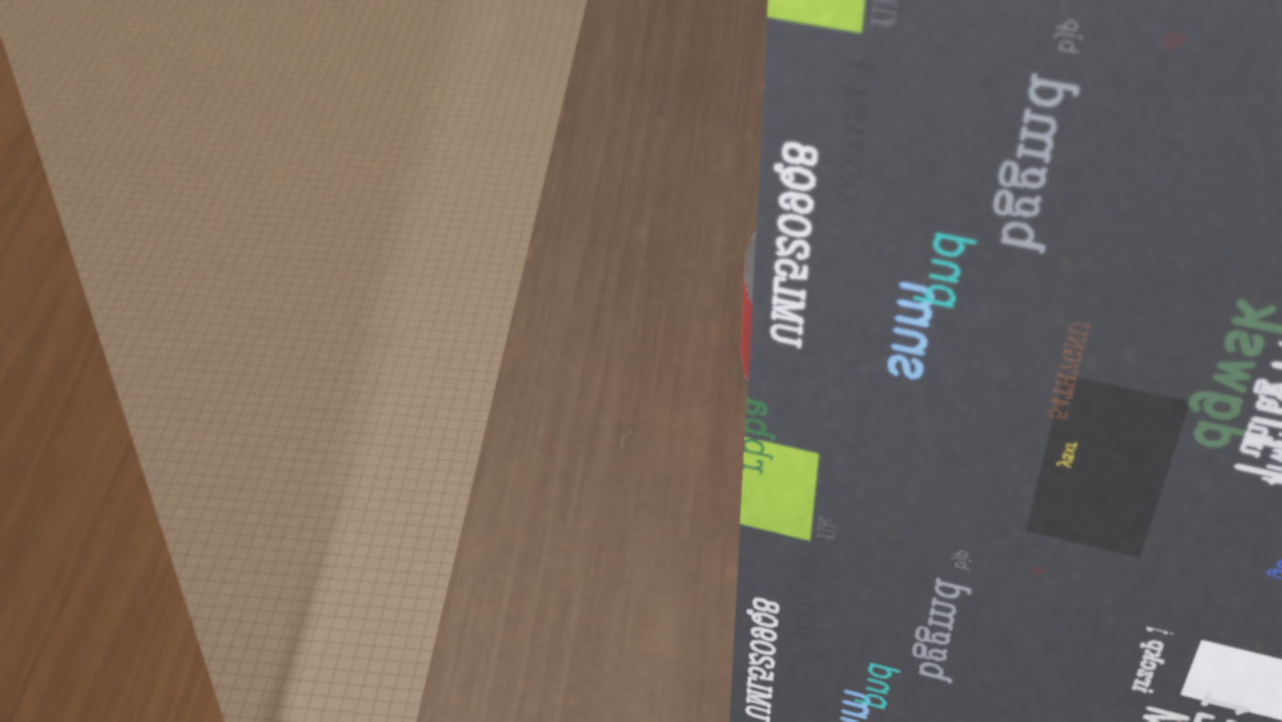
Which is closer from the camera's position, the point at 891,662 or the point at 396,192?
the point at 891,662

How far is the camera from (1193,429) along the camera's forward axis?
0.194 metres

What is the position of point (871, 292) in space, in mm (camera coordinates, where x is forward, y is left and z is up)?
(196, -27, 8)

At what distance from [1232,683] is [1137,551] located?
0.090 ft

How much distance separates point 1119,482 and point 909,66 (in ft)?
0.207

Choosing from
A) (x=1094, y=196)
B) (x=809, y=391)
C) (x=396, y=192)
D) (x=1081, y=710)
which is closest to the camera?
(x=1094, y=196)

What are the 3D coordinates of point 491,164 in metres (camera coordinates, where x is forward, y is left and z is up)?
(1.624, 0.146, 0.192)

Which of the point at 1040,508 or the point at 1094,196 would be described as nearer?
the point at 1094,196

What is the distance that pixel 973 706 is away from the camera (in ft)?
0.801

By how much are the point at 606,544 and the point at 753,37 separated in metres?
0.211

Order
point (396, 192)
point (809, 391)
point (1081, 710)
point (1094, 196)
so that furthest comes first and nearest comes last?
point (396, 192) → point (1081, 710) → point (809, 391) → point (1094, 196)

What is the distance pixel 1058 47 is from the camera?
16.6 centimetres

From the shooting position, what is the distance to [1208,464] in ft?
0.648

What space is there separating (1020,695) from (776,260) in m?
0.083

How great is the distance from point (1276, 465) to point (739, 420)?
22.1 centimetres

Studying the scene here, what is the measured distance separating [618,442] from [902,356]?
20.7cm

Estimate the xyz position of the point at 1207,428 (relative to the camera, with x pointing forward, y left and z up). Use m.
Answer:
(0.194, -0.066, -0.008)

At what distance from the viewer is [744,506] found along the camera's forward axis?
22.9 centimetres

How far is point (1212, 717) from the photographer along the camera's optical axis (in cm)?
22.9

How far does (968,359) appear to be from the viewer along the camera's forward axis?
7.80 inches

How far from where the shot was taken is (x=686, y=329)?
0.432 metres

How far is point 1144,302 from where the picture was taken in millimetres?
184

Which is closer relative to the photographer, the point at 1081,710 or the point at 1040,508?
the point at 1040,508
